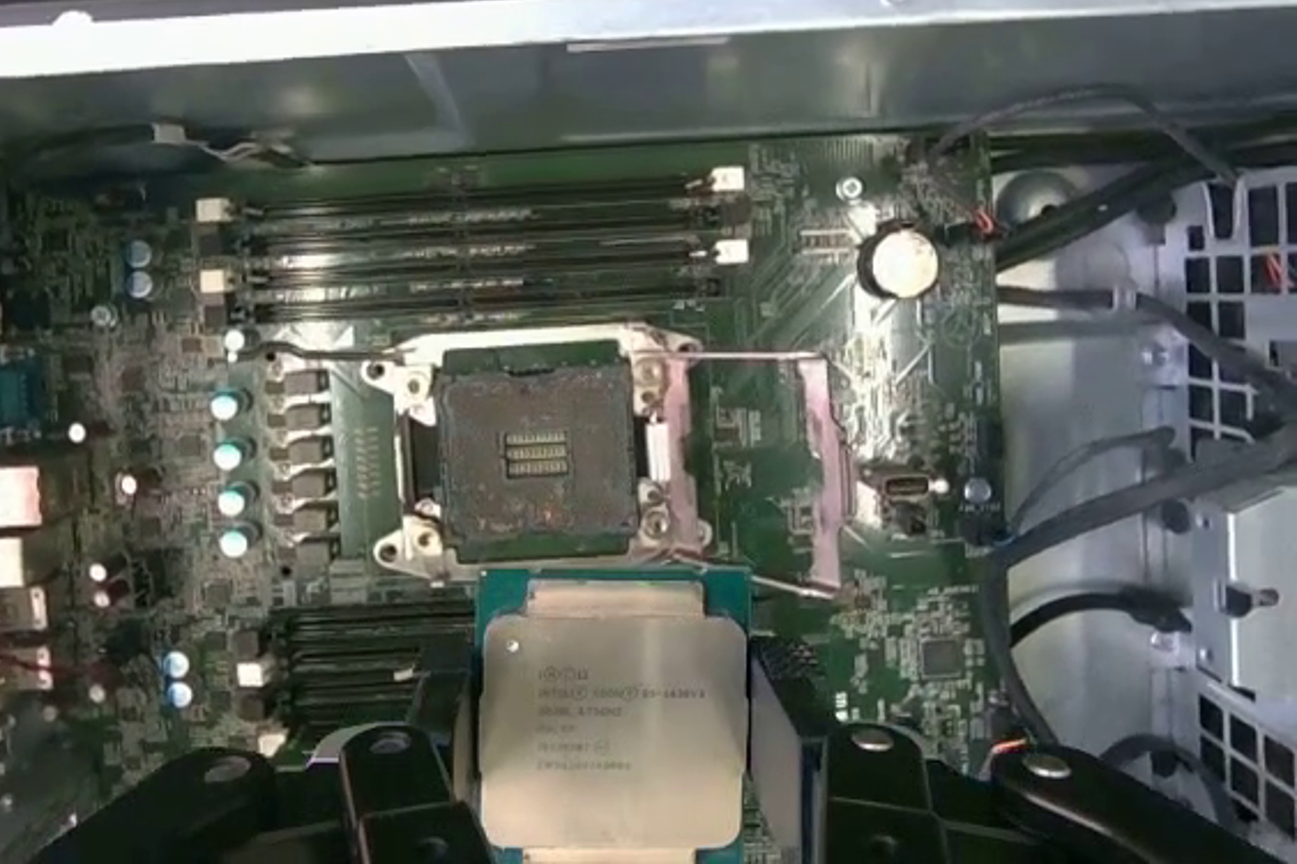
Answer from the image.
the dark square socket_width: 5.8 cm
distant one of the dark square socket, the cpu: the dark square socket
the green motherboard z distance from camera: 28.0 cm
